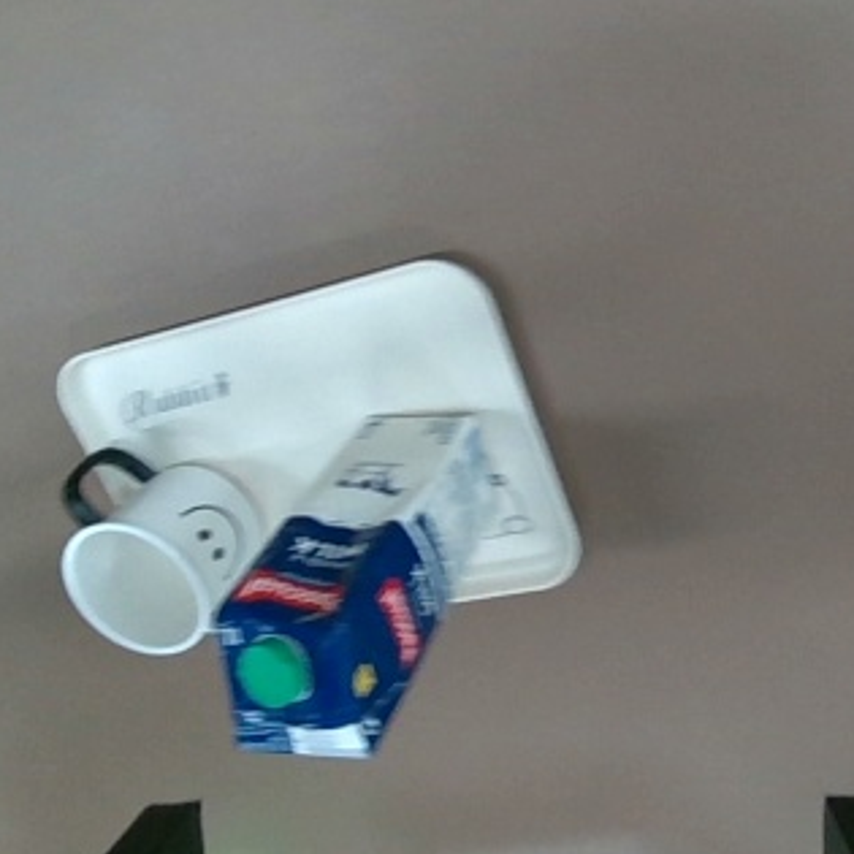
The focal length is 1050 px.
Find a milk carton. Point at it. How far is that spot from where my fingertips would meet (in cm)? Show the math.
Where the fingertips would meet: at (514, 814), depth ≈ 16.4 cm
Milk carton: at (326, 630), depth ≈ 46.5 cm
Forward = object depth - fingertip depth = 46.5 - 16.4 = 30.1 cm
Right of the fingertips ≈ -10.3 cm
Down from the fingertips ≈ 2.8 cm
Total distance = sqrt(forward^2 + right^2 + down^2) = sqrt(30.1^2 + (-10.3)^2 + 2.8^2) = 31.9 cm
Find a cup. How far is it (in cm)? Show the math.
Location: (153, 565)
Opposite edges: (92, 628), (194, 465)
Span in the image = sqrt((194 - 92)^2 + (628 - 465)^2) = 192 px
Actual span ≈ 11.6 cm
Distance from the camera = focal length * actual span / span in the image = 1050 * 11.6 / 192 = 63.4 cm
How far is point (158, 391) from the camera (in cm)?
66.1
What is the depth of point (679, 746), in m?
0.71
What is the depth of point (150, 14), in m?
0.55
